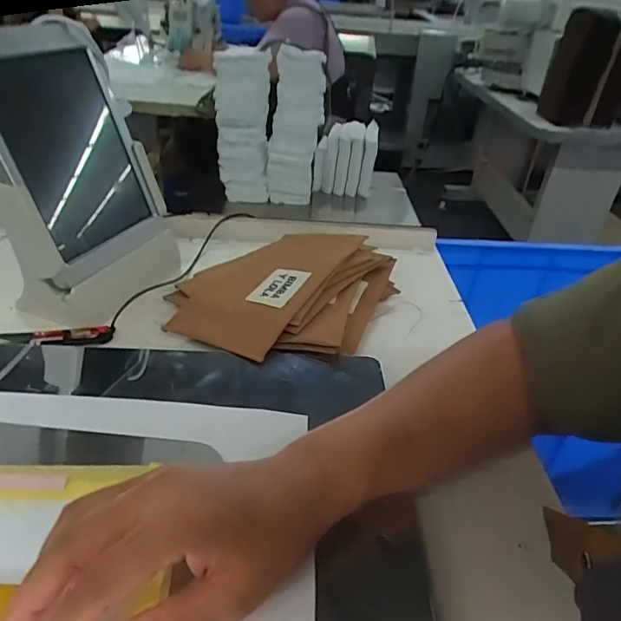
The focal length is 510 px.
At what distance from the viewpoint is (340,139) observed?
1609mm

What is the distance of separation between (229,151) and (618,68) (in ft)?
4.262

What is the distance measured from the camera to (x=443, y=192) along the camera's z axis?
2711 millimetres

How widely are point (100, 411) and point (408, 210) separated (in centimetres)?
155.2

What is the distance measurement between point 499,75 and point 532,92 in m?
0.150

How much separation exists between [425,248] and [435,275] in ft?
0.197

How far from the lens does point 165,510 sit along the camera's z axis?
0.233 metres

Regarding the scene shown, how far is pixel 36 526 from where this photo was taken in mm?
294

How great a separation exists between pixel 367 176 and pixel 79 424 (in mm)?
1436

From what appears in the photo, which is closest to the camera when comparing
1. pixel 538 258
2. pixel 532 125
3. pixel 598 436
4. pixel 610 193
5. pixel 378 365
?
pixel 598 436

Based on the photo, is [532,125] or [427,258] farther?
[532,125]

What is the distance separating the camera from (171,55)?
6.763 feet

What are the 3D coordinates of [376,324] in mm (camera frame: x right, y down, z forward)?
(67, 14, 514)

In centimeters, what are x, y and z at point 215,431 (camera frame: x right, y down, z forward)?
(-7.1, 9.0, 37.8)

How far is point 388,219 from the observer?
1767 mm

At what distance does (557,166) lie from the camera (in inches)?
72.14

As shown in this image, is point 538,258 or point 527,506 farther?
point 538,258

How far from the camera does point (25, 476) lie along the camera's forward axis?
0.318m

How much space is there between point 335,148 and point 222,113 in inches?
14.24

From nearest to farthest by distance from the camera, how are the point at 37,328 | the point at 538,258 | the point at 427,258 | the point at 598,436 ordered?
the point at 598,436
the point at 37,328
the point at 427,258
the point at 538,258

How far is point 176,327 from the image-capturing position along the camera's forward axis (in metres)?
0.455

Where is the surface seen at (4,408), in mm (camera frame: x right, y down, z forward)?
(-218, 70, 363)
